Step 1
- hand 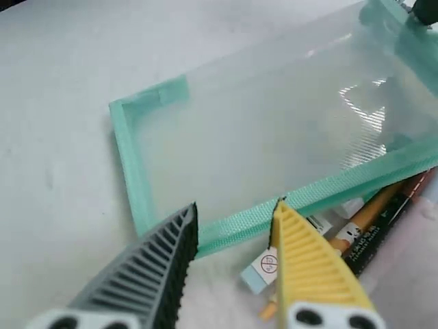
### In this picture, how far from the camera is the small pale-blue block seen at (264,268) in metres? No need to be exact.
Approximately 0.18 metres

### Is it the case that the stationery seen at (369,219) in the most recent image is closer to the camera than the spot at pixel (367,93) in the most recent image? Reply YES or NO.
YES

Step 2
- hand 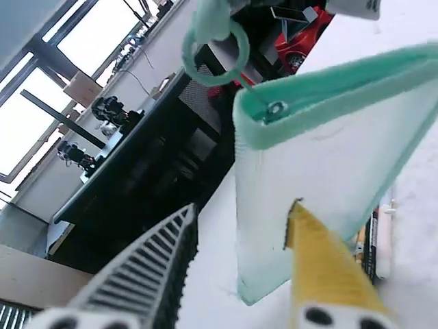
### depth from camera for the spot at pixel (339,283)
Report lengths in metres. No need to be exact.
Approximately 0.09 metres

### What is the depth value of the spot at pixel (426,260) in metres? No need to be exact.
Approximately 0.26 metres

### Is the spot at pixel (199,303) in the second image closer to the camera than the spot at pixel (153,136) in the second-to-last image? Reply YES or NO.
NO

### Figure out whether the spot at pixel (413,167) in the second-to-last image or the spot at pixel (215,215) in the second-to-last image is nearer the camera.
The spot at pixel (413,167) in the second-to-last image

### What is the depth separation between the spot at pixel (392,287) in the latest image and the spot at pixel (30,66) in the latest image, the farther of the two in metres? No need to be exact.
Approximately 1.59 metres

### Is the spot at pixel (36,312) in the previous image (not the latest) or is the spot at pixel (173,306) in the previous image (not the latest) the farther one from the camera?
The spot at pixel (36,312) in the previous image (not the latest)

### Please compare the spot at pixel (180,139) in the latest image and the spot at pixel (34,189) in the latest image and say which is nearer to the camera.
The spot at pixel (180,139) in the latest image

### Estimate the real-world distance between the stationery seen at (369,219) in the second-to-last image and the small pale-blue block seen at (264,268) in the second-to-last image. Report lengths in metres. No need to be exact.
Approximately 0.07 metres

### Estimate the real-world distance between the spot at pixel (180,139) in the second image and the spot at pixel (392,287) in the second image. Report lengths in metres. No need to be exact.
Approximately 0.49 metres

